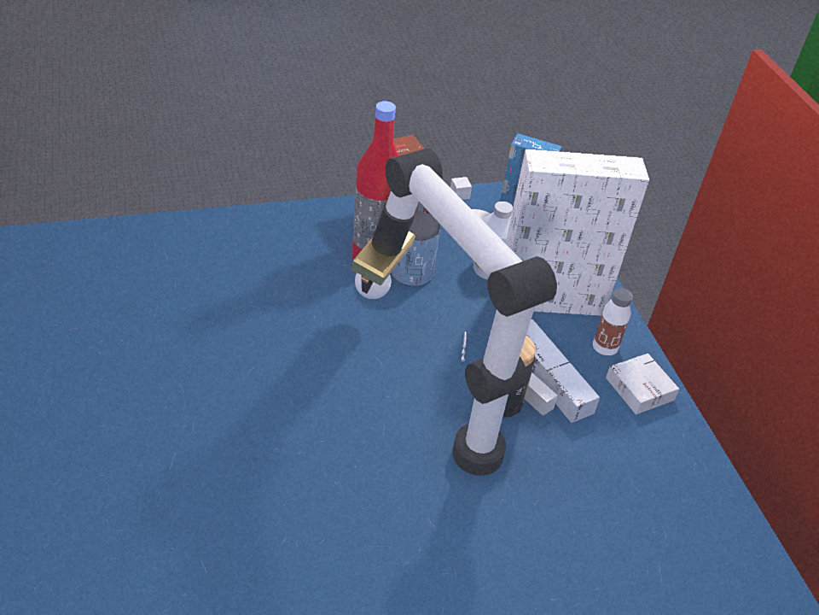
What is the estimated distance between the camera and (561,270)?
4.889ft

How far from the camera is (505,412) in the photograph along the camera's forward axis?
1.37 meters

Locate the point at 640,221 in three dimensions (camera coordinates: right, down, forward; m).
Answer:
(0.805, -0.299, 3.226)

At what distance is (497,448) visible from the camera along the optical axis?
129.7 centimetres

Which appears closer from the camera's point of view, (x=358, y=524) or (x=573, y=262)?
(x=358, y=524)

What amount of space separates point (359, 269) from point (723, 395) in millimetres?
1013

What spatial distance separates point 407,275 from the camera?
61.11 inches

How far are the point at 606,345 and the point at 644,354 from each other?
0.06 m

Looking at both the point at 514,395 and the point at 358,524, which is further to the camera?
the point at 514,395

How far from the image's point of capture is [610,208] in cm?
140.4

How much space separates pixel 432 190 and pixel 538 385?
1.184 ft

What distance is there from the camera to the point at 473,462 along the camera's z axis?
1.28 metres

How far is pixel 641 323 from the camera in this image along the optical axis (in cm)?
155.8

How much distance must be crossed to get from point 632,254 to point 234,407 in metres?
2.04

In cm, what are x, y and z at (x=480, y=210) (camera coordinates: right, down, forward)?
(13.4, -18.2, 173.4)

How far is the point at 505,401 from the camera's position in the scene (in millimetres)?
1223

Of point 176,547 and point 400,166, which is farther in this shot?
point 400,166
